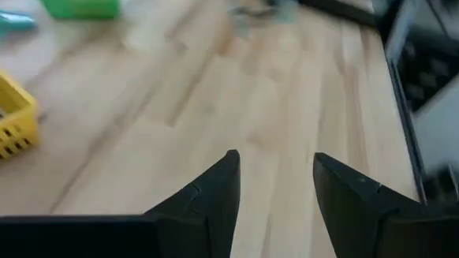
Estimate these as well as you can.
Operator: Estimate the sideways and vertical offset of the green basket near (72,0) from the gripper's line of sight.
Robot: 266mm left, 91mm up
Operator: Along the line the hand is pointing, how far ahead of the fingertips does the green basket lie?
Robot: 292mm
